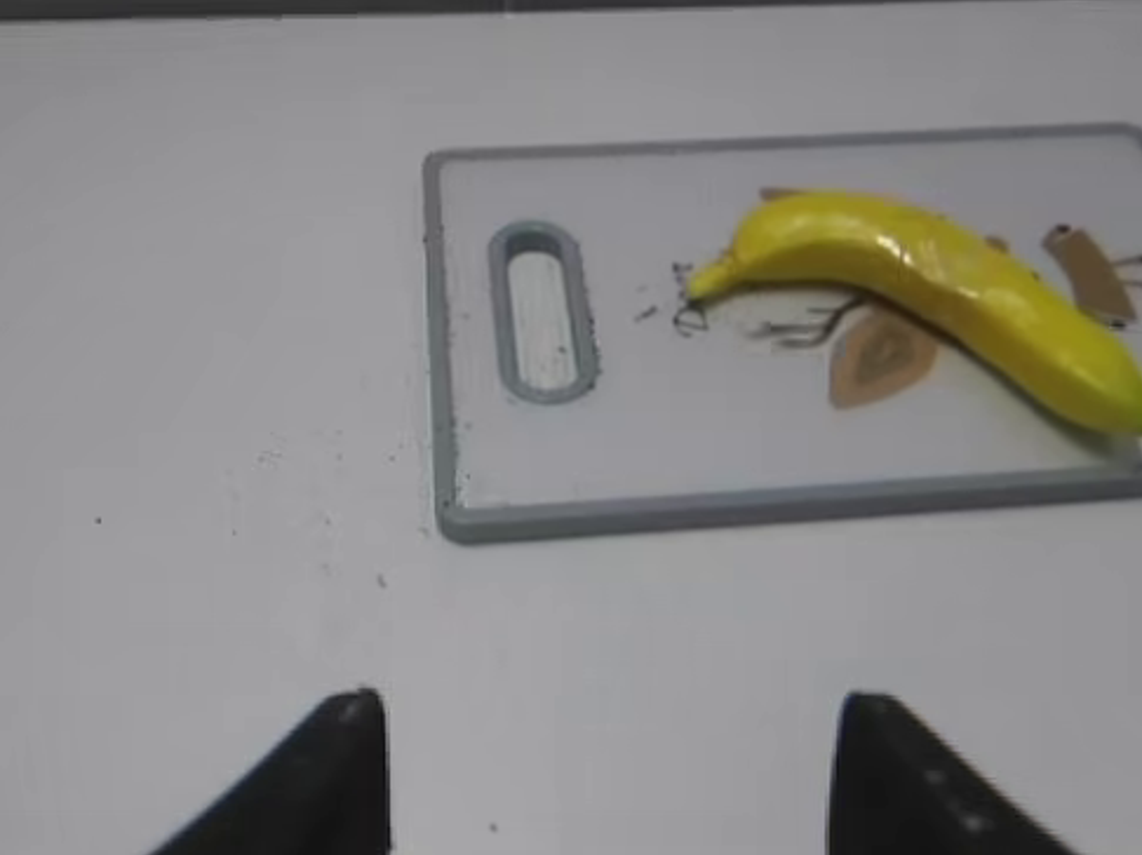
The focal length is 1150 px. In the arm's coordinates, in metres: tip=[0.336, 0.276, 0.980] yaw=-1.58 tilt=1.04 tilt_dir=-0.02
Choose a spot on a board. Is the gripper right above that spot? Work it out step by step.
Board: pixel (771, 501)
Where the gripper would land: below the picture
Offset right in the picture ~ 0.069 m
Offset up in the picture ~ 0.211 m
Picture right, in the arm's axes = (cos(yaw), sin(yaw)) = (cos(-1.58), sin(-1.58)) = (-0.009, -1.000)
Picture up, in the arm's axes = (-sin(yaw), cos(yaw)) = (1.000, -0.009)
Move = offset right * picture right + offset up * picture up = 0.069 * (-0.009, -1.000) + 0.211 * (1.000, -0.009) = (0.210, -0.071) m
New position = tip + move = (0.336, 0.276) + (0.210, -0.071) = (0.546, 0.205) m
Length of the move = sqrt(0.210**2 + (-0.071)**2) = 0.222 m
Lined up (within 0.02 m)? 0.222 >= 0.02, so no
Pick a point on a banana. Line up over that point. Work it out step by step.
Banana: pixel (936, 294)
Where the gripper would land: below the picture
Offset right in the picture ~ 0.140 m
Offset up in the picture ~ 0.302 m
Picture right, in the arm's axes = (cos(yaw), sin(yaw)) = (cos(-1.58), sin(-1.58)) = (-0.009, -1.000)
Picture up, in the arm's axes = (-sin(yaw), cos(yaw)) = (1.000, -0.009)
Move = offset right * picture right + offset up * picture up = 0.140 * (-0.009, -1.000) + 0.302 * (1.000, -0.009) = (0.301, -0.143) m
New position = tip + move = (0.336, 0.276) + (0.301, -0.143) = (0.637, 0.133) m
Length of the move = sqrt(0.301**2 + (-0.143)**2) = 0.333 m
Lined up before moving (within 0.02 m)? 0.333 >= 0.02, so no
